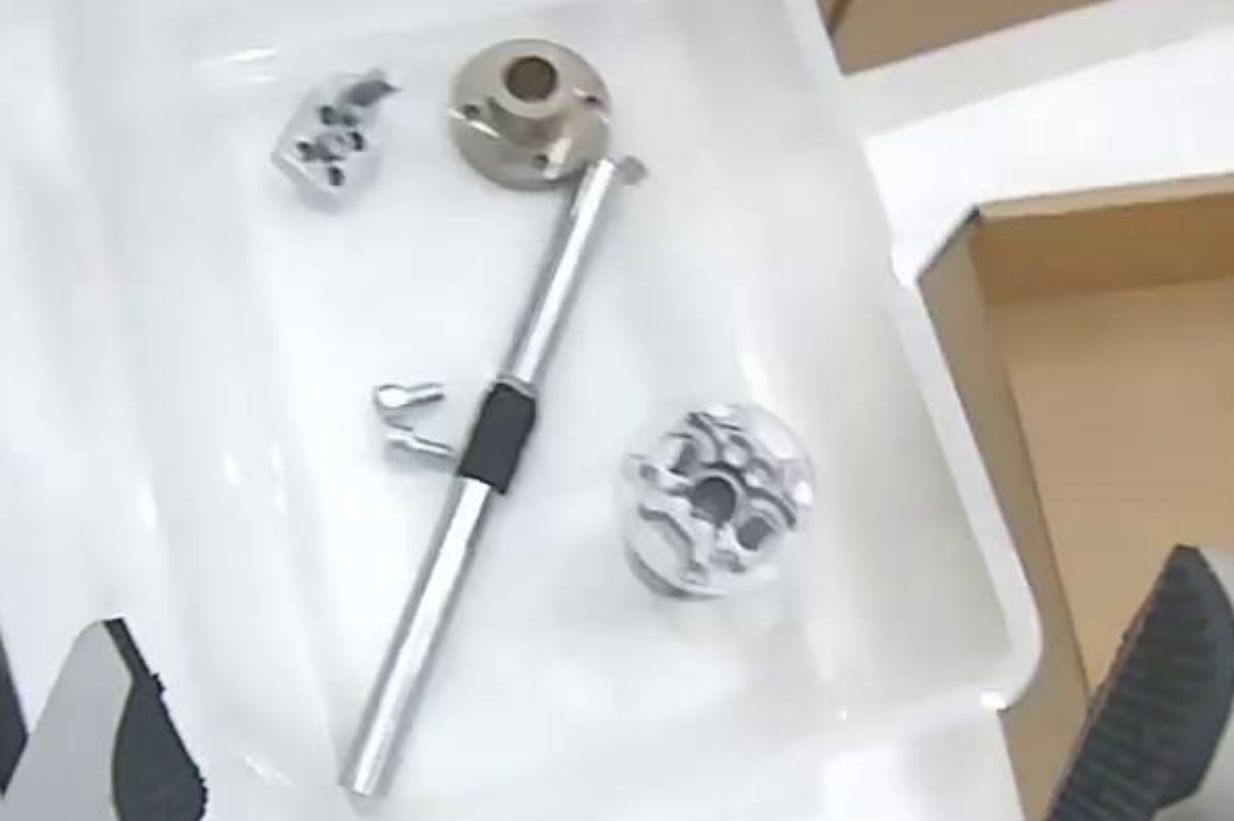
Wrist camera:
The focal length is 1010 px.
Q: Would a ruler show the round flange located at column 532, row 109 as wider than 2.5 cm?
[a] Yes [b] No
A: a
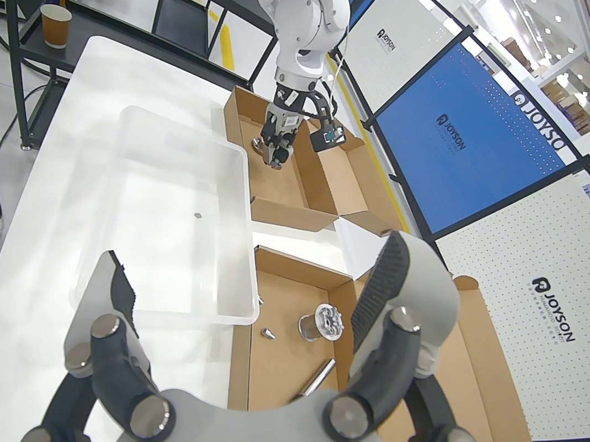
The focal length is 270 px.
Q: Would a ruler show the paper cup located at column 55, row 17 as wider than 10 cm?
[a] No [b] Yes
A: a
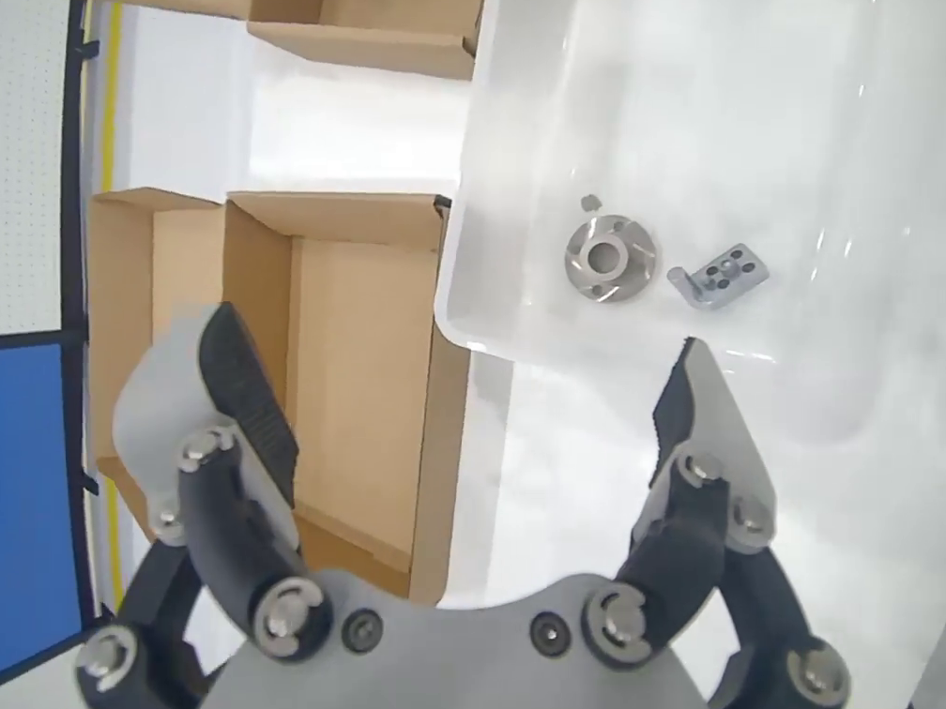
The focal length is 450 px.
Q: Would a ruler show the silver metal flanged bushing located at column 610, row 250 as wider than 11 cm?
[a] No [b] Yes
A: a
